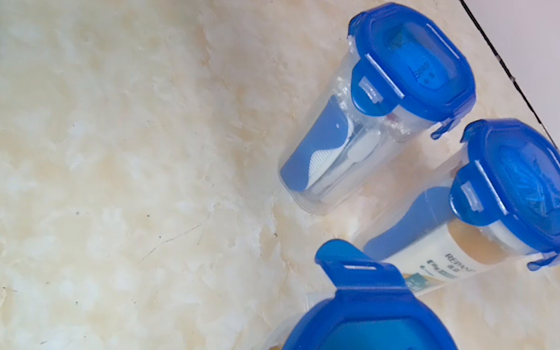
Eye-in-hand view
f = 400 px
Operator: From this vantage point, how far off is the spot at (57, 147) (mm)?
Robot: 287
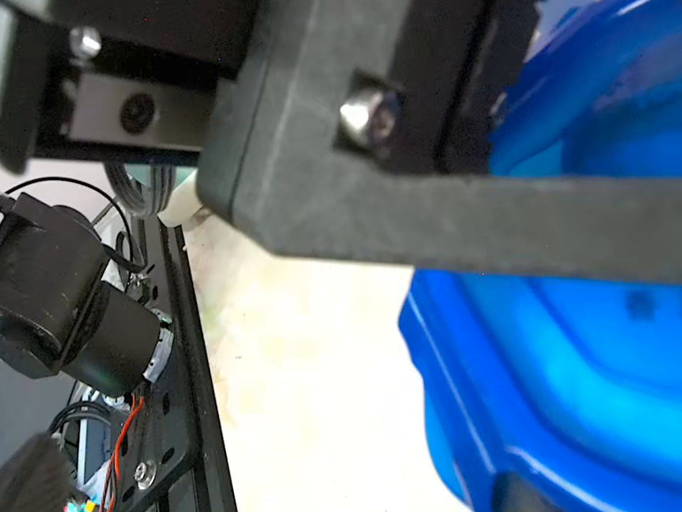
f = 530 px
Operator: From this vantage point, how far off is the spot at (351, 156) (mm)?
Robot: 63
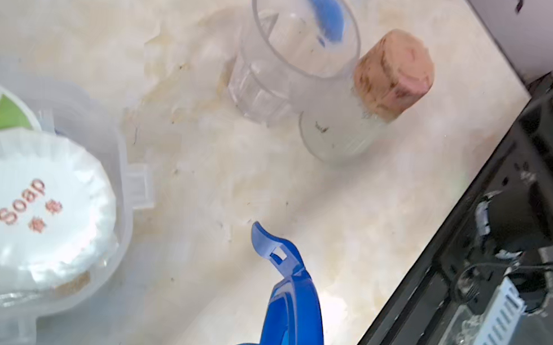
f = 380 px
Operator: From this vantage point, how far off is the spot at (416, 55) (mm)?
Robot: 270
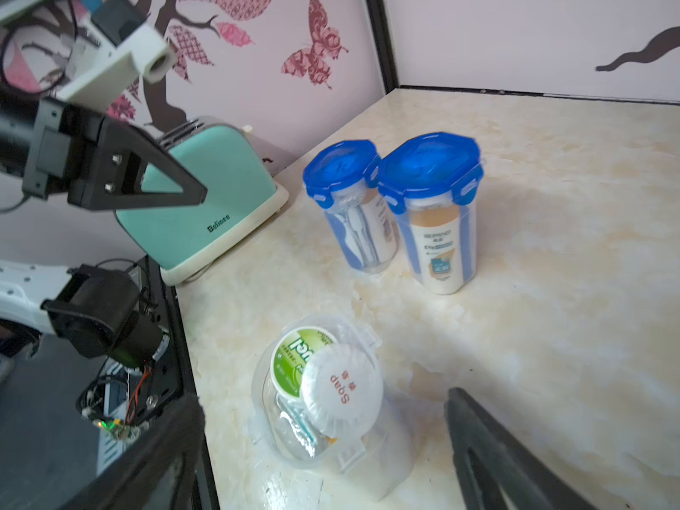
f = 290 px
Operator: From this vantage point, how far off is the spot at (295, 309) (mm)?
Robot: 396
